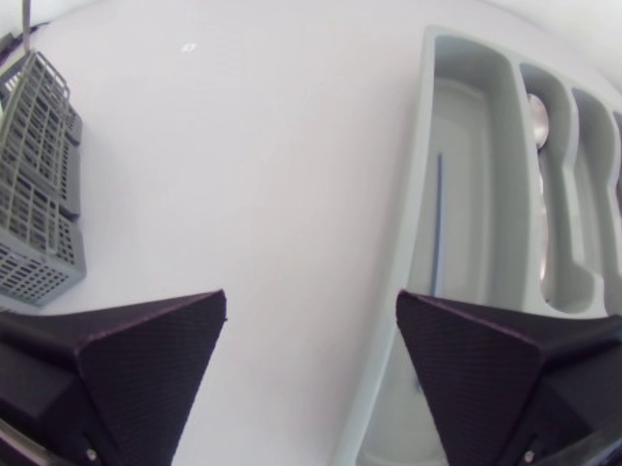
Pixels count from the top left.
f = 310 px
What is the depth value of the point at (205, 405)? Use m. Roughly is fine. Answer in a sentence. The depth of the point at (205, 405) is 0.17 m.
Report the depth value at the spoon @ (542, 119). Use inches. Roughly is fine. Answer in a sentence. In this image, the depth of the spoon @ (542, 119) is roughly 9 in.
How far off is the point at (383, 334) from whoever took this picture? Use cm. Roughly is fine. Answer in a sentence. Looking through the camera, the point at (383, 334) is about 15 cm away.
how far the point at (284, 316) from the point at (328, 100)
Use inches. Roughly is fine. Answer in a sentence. The point at (284, 316) and the point at (328, 100) are 7 in apart.
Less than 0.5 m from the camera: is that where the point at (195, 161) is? Yes
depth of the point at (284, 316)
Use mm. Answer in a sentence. Looking through the camera, the point at (284, 316) is about 192 mm away.
